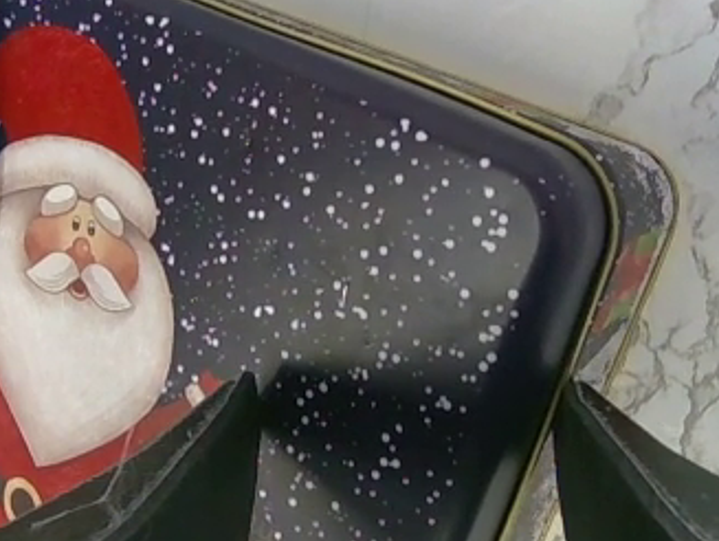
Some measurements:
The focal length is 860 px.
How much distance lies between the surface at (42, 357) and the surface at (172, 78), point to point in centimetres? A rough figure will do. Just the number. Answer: 7
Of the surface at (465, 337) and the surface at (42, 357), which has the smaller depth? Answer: surface at (465, 337)
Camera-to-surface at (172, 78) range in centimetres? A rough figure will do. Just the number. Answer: 16
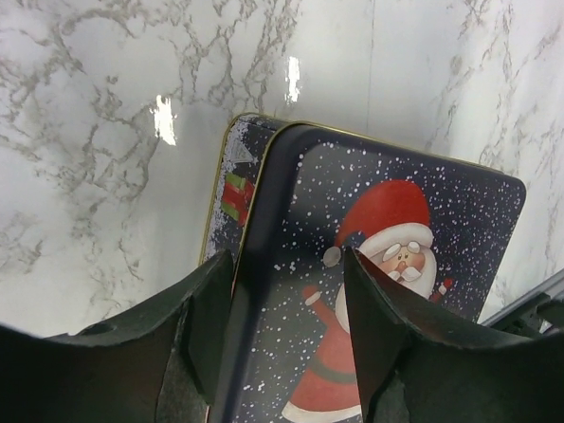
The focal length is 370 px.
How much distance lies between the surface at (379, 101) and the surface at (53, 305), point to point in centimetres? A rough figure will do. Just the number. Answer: 20
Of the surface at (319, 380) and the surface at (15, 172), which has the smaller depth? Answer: surface at (15, 172)
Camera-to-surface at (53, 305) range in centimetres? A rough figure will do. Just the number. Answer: 16
